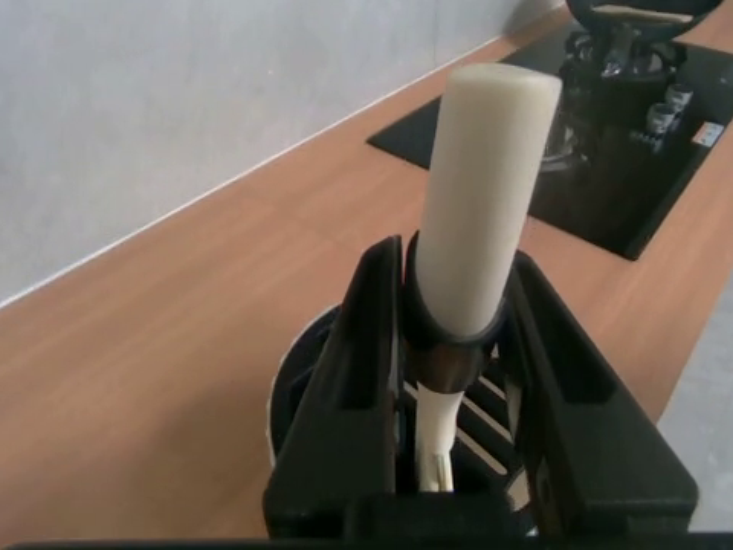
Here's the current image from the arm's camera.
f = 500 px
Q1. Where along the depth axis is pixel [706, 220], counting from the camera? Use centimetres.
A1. 57.4 centimetres.

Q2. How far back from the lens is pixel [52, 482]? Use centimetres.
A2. 40.3 centimetres or so.

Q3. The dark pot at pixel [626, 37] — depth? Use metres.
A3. Maybe 0.709 metres.

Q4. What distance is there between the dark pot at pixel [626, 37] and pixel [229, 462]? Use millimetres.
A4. About 770 millimetres.

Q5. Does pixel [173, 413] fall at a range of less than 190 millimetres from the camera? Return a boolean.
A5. False

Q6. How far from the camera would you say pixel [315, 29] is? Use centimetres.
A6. Around 69.4 centimetres.

